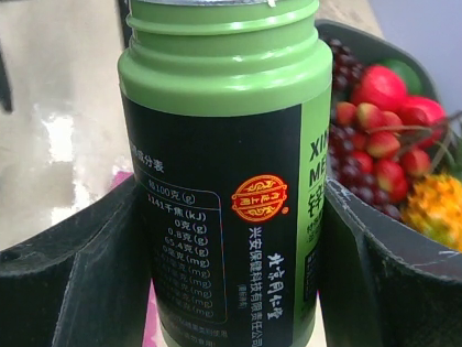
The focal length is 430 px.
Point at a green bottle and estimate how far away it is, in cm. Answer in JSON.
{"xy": [226, 64], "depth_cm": 8.1}
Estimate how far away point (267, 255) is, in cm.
9.9
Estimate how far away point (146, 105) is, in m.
0.09
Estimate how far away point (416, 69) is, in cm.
68.7
